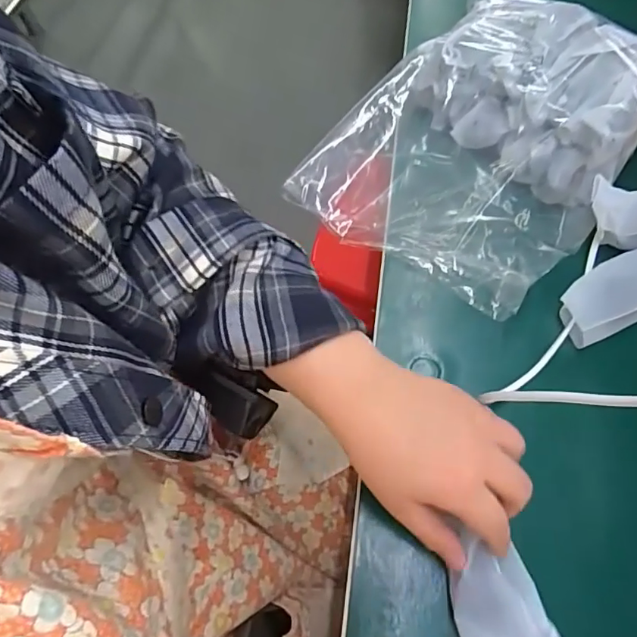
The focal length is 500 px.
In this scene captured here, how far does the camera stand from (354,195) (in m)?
0.411

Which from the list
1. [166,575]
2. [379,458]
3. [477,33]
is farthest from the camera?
[477,33]

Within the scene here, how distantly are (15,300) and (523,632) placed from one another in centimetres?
28.1

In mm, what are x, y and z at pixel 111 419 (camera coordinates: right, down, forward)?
(-79, 39, 201)

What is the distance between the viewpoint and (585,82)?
389mm

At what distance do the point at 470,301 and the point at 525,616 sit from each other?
21.1 cm

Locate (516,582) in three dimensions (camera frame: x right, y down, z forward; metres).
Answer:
(0.112, 0.149, 0.274)

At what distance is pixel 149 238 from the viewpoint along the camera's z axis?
0.926 ft

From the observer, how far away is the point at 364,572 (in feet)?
1.016

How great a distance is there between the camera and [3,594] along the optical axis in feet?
0.578

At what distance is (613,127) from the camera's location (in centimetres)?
37.8

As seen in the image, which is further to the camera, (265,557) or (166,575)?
(265,557)

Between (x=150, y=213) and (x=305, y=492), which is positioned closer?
(x=150, y=213)

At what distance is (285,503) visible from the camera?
16.73 inches

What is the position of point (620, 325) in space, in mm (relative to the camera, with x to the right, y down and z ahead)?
(225, 5, 355)

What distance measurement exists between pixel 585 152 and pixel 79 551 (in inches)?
17.37

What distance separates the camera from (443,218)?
1.272ft

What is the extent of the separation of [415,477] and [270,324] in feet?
0.370

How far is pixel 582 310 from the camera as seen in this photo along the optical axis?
14.11 inches

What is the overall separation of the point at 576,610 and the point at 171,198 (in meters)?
0.357

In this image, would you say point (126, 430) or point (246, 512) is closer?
point (126, 430)

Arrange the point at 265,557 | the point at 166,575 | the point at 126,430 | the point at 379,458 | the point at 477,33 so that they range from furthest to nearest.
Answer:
the point at 477,33 → the point at 265,557 → the point at 166,575 → the point at 379,458 → the point at 126,430

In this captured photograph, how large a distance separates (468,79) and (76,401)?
1.300 ft
